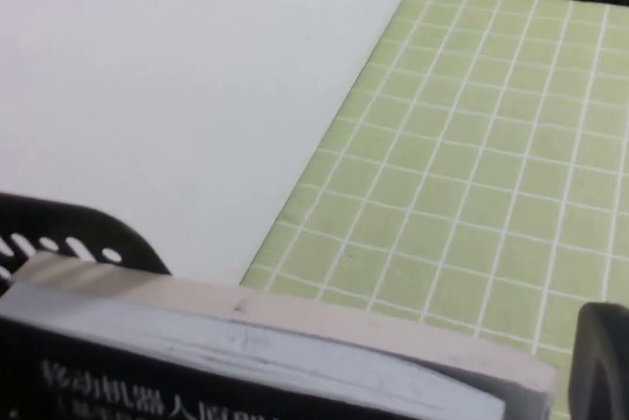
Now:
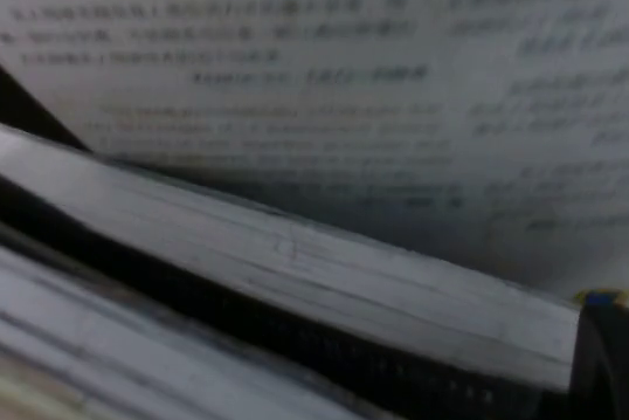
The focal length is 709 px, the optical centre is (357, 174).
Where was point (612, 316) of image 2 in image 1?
on the gripper
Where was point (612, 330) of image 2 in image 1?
on the gripper
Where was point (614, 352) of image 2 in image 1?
on the gripper
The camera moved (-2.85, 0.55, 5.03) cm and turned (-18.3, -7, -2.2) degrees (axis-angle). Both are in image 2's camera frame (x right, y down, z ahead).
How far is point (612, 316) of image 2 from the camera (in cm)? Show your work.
Match in image 1: it moves with the camera, so can't triangulate
Depth ≈ 10.7 cm
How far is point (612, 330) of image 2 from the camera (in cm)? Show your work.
Match in image 1: it moves with the camera, so can't triangulate
Depth ≈ 10.2 cm
